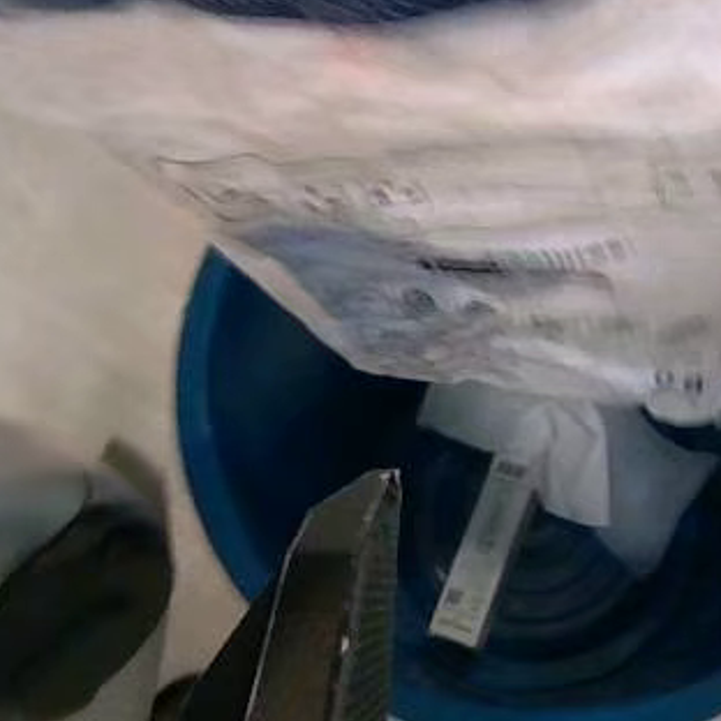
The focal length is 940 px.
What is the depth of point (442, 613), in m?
0.574
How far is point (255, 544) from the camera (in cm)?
36.5
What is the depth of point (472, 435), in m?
0.612
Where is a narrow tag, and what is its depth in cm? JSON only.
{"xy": [502, 509], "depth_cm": 59.8}
